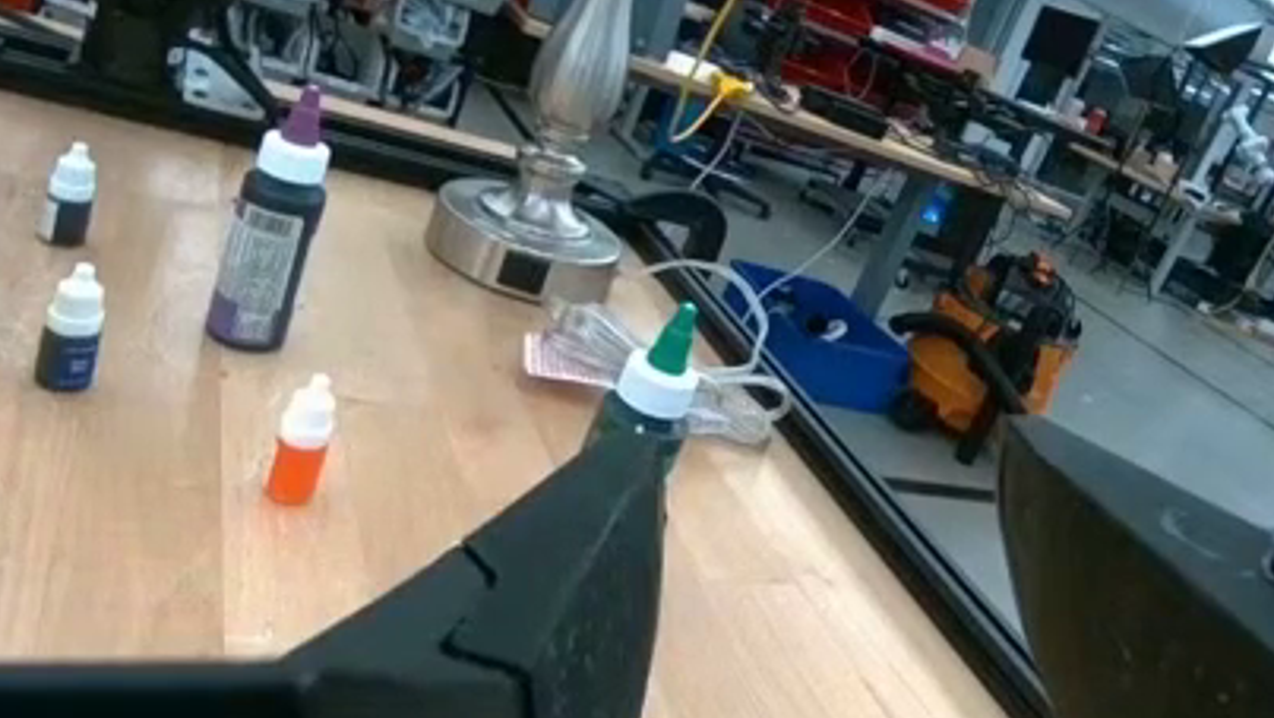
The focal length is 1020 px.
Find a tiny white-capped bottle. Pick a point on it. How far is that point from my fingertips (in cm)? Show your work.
Where the fingertips would meet: at (834, 453), depth ≈ 10.9 cm
Tiny white-capped bottle: at (74, 178), depth ≈ 46.1 cm
Ahead = object depth − fingertip depth = 46.1 − 10.9 = 35.2 cm
Right of the fingertips ≈ -31.2 cm
Down from the fingertips ≈ -6.4 cm
Distance = √(ahead² + right² + down²) = √(35.2² + (-31.2)² + (-6.4)²) = 47.5 cm
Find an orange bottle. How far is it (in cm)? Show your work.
Pixel: (311, 406)
Opposite edges: (288, 505), (320, 376)
Apparent size = √((320 − 288)² + (505 − 376)²) = 133 px
Real size ≈ 4.9 cm
Depth = focal length × real size ÷ apparent size = 1020 × 4.9 ÷ 133 = 37.6 cm
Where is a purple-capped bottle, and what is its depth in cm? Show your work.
Pixel: (276, 213)
Opposite edges: (239, 345), (314, 87)
Apparent size = √((314 − 239)² + (345 − 87)²) = 269 px
Real size ≈ 11.8 cm
Depth = focal length × real size ÷ apparent size = 1020 × 11.8 ÷ 269 = 44.7 cm
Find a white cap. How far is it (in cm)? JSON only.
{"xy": [80, 292], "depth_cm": 36.7}
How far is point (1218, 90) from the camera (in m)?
4.651
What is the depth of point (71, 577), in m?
0.298
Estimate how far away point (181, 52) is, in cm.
66.2
